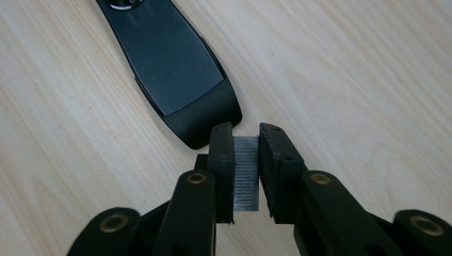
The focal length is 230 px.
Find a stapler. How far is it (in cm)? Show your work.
Position in the image: (171, 68)
Edges: (138, 81), (202, 39)
Apparent size = sqrt((202 - 138)**2 + (81 - 39)**2) = 77 px
Physical size ~ 4.8 cm
Depth = focal length * physical size / apparent size = 230 * 4.8 / 77 = 14.3 cm
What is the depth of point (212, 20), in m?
0.162
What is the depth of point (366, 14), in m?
0.161
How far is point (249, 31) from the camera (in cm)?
16.1
